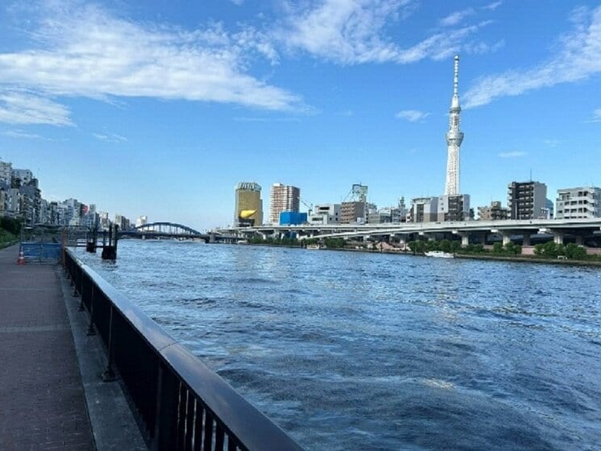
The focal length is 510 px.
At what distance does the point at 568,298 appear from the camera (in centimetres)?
2981

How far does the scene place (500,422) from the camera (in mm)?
8134

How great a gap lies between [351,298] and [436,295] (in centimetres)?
577

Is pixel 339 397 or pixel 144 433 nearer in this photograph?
pixel 144 433

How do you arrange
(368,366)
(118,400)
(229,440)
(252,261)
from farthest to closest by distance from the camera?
(252,261) → (368,366) → (118,400) → (229,440)

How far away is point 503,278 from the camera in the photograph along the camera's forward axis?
46231 millimetres

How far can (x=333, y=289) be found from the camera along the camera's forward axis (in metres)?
29.5

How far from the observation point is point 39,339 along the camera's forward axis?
8059 mm

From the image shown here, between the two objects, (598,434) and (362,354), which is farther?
(362,354)

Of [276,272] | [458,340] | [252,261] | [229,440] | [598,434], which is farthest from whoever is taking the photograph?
[252,261]

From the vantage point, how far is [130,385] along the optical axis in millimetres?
4948

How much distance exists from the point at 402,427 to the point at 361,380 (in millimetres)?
2248

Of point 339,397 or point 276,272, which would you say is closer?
point 339,397

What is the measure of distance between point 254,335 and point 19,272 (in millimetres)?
12622

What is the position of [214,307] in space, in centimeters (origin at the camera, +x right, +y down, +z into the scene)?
(-323, 310, 1918)

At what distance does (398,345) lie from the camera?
43.9 feet

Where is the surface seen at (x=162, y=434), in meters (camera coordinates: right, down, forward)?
(-0.92, 1.39, 3.41)

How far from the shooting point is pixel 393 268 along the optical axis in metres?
60.1

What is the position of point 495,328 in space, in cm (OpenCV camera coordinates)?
(671, 354, 1763)

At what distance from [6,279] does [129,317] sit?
16.2 m

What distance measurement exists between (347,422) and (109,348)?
12.3ft

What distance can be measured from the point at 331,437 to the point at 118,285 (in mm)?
22248

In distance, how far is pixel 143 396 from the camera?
432 cm
